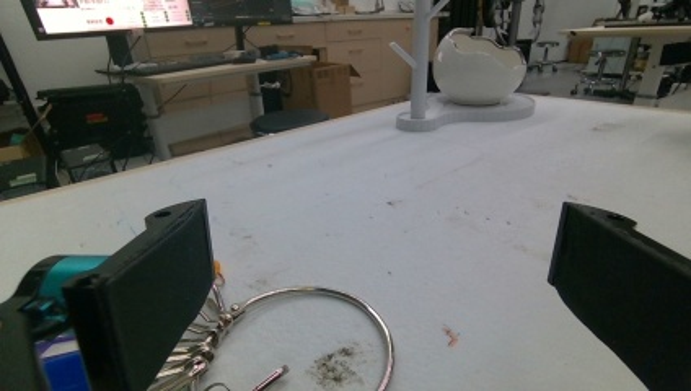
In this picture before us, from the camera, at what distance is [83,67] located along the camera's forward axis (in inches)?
91.41

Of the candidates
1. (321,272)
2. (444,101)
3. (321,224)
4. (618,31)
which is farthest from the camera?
(618,31)

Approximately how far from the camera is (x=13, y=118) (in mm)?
2070

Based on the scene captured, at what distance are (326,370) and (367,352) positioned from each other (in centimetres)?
2.0

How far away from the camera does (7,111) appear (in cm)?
205.4

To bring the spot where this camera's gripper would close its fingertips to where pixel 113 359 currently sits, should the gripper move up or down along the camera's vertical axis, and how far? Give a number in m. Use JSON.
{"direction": "down", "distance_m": 0.018}

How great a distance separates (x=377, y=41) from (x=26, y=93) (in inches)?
93.10

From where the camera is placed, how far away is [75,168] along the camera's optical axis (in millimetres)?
1427

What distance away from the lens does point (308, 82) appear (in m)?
2.309

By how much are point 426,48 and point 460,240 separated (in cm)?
30.0

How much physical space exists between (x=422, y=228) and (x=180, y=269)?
0.202 metres

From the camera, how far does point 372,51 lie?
285.6cm

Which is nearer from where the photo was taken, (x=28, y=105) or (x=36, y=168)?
(x=36, y=168)

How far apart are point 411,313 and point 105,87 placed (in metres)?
2.532

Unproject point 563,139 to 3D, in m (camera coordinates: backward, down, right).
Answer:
(-0.423, -0.068, 0.261)

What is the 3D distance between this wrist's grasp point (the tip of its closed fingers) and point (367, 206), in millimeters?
176

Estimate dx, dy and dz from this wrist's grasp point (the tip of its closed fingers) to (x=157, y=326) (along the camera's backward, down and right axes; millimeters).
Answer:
(48, 17, -45)

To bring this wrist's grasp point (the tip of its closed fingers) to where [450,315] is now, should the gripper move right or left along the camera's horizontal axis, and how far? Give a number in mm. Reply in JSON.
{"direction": "right", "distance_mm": 43}

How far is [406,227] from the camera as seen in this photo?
0.843 feet

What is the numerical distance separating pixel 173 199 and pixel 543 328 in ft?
0.974

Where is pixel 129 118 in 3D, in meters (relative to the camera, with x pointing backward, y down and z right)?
(-2.170, -0.479, -1.335)

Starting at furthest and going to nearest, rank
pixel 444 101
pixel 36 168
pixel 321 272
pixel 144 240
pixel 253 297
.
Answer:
pixel 36 168
pixel 444 101
pixel 321 272
pixel 253 297
pixel 144 240

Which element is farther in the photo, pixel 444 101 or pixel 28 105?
pixel 28 105

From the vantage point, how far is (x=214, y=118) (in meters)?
2.189

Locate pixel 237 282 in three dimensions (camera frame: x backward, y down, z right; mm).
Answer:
(-208, 51, -64)

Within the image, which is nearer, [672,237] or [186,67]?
[672,237]

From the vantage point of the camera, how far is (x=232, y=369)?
0.507 ft
